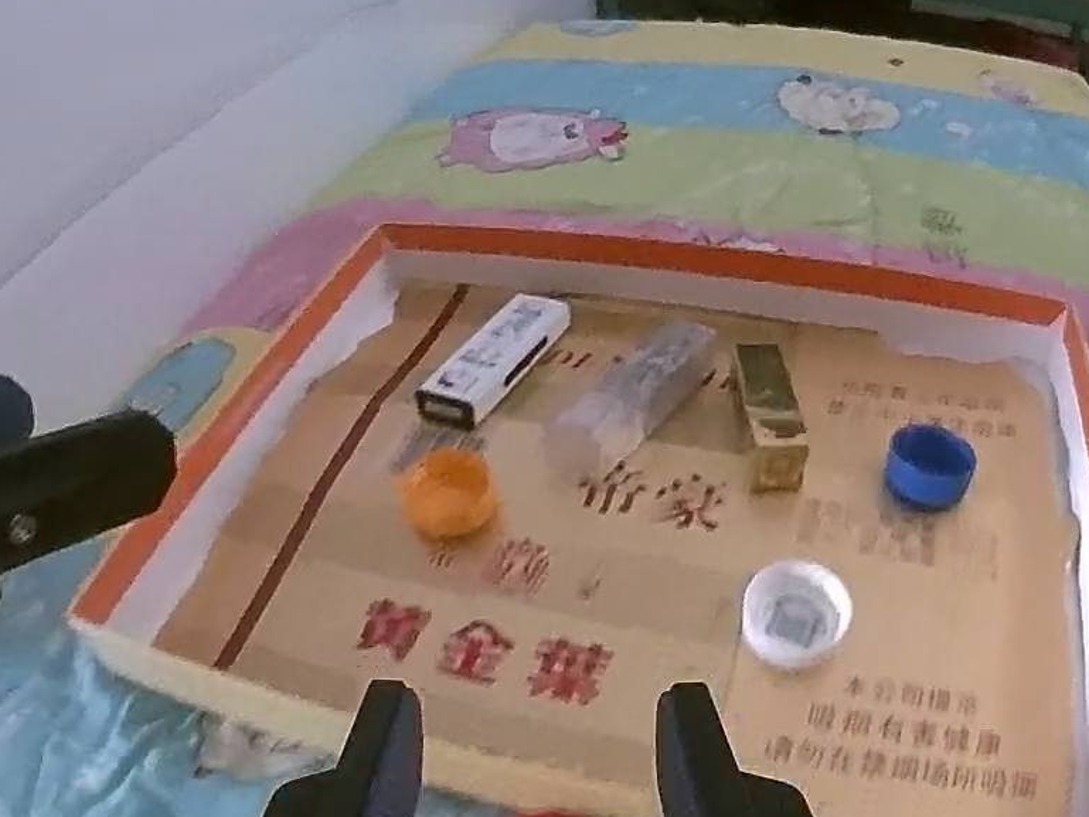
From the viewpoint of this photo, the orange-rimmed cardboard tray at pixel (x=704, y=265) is 34.2 cm away.
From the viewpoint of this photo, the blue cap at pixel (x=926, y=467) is 27.3 cm away.
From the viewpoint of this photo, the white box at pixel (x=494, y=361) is 32.2 cm away.
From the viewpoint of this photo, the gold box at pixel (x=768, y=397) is 28.6 cm away.
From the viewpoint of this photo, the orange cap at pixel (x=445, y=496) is 27.8 cm away.
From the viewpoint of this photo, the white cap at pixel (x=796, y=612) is 23.8 cm away.
